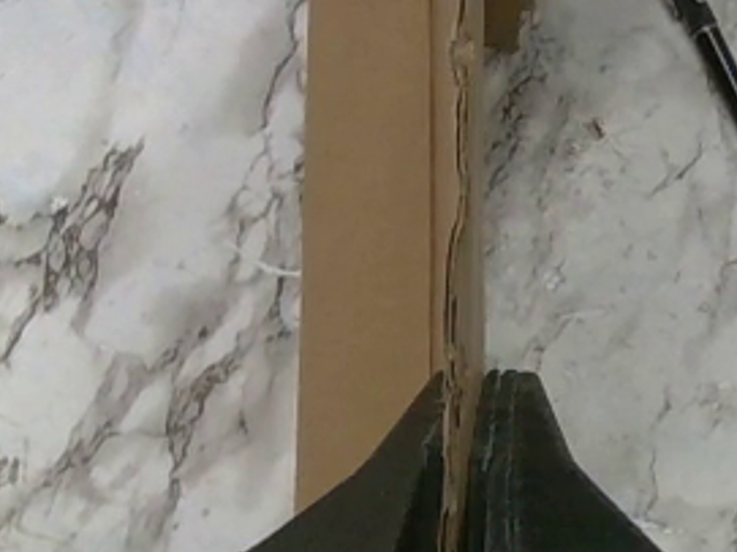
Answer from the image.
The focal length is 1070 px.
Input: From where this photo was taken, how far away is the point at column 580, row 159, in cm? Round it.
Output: Its depth is about 40 cm.
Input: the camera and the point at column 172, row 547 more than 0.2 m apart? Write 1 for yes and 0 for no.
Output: 1
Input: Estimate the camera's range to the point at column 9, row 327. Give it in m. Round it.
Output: The depth is 0.41 m.
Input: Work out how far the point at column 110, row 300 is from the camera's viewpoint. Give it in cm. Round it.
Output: Maybe 40 cm.
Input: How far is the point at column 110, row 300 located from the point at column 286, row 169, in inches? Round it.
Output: approx 3 in
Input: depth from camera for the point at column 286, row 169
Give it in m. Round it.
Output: About 0.41 m.
